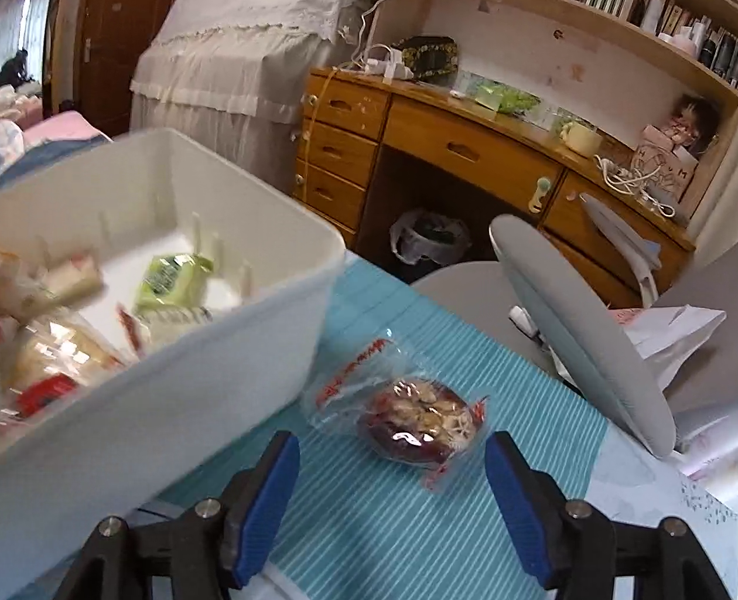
checking depth order, point (114, 423) or point (555, 198) nearer the camera? Use a full sentence. -> Comparing point (114, 423) and point (555, 198), the smaller distance from the camera belongs to point (114, 423).
Depth order question: does point (543, 89) come after point (482, 439) going away from the camera? True or false? -> true
Point (673, 429) — depth? Round it. Use a full sentence. -> The photo places point (673, 429) at a depth of 0.20 m.
Roughly how far is point (114, 423) from point (352, 207) in the actual scene? Round it. Use a full sentence. -> A string stretched from point (114, 423) to point (352, 207) would measure 1.08 m.
camera to point (352, 207) distance pls
Round it. Use a full sentence. -> Point (352, 207) appears at a camera distance of 1.11 m.
How far into the scene is point (243, 165), counting from the camera? Round it. Use a full sentence. -> From where the picture was taken, point (243, 165) is about 1.19 m away.
Roughly how far is point (482, 439) from point (543, 89) in the actual scene? Round it. Use a full sentence. -> In the real scene, point (482, 439) and point (543, 89) are separated by 1.31 m, point to point.
